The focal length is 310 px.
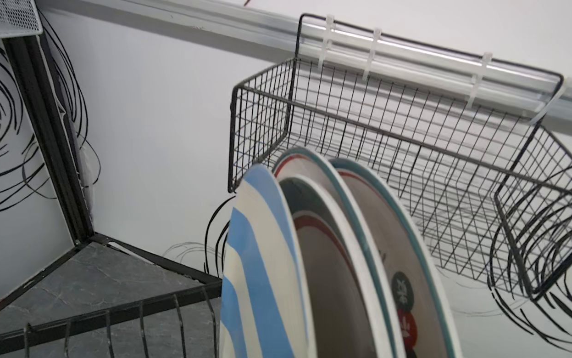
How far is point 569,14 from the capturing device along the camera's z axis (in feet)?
0.94

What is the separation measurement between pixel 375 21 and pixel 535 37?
6.21 inches

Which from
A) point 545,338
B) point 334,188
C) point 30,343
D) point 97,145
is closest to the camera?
point 334,188

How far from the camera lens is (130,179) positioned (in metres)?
0.60

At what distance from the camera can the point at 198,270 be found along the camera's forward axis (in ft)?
2.06

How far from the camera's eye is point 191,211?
1.904 ft

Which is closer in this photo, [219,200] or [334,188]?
[334,188]

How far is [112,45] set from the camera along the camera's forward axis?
1.633 ft

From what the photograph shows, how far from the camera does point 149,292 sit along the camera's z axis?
0.55 m

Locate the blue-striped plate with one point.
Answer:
(258, 294)

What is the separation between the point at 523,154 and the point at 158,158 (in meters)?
0.53

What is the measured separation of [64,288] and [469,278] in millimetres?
661

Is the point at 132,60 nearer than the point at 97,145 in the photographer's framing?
Yes

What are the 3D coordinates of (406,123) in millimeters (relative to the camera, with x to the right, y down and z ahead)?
(140, -59, 356)

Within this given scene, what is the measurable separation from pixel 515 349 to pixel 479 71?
428 millimetres

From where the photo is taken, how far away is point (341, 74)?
0.36m

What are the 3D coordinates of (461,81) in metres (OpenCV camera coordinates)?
(0.179, -0.091, 0.312)

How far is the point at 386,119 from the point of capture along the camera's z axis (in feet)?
1.19
